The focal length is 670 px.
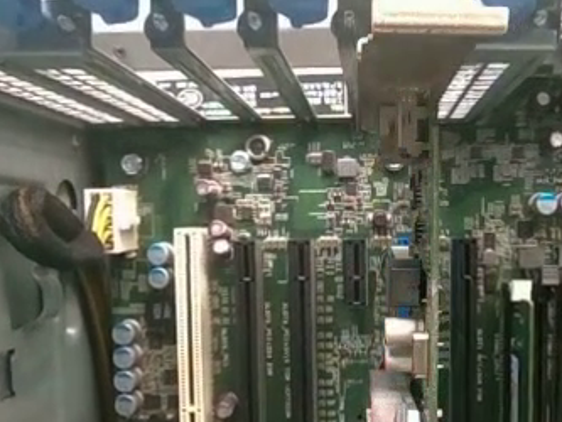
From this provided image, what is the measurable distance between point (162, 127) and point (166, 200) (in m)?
0.027

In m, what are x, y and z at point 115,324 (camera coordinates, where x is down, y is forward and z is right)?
(0.044, 0.263, -0.063)

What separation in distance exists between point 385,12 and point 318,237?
14.8cm

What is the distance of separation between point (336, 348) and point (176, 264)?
2.67 inches

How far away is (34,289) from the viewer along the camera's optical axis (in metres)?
0.226

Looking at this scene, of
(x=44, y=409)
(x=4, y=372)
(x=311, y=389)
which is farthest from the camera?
(x=311, y=389)

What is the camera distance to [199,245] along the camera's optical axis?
248 mm

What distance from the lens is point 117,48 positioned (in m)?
0.161

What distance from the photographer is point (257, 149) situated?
25.8 cm

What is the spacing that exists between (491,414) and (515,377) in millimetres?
23

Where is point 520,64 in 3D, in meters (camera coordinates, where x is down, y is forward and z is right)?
(-0.035, 0.157, 0.058)

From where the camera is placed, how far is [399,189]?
0.251m

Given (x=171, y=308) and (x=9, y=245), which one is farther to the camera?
(x=171, y=308)

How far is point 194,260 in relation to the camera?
247 mm

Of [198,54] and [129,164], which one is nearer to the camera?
[198,54]

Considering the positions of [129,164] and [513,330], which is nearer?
[513,330]

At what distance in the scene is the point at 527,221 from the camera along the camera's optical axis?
0.795ft

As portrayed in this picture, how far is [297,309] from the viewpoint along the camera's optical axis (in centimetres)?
25.3

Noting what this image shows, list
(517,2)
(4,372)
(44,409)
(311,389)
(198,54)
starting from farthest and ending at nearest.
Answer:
(311,389) → (44,409) → (4,372) → (198,54) → (517,2)

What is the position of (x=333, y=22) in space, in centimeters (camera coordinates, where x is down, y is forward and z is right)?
(-4.0, 14.6, 1.2)

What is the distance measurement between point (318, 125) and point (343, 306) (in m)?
0.069

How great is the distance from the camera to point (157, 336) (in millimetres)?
261
